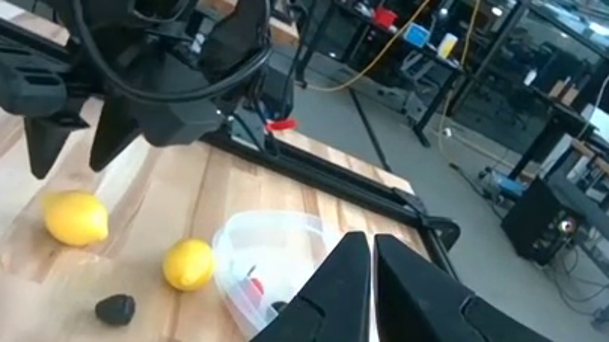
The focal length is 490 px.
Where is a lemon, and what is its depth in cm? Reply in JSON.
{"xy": [74, 210], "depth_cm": 39.1}
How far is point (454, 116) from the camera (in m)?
4.99
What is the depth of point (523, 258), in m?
3.54
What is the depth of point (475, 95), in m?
4.91
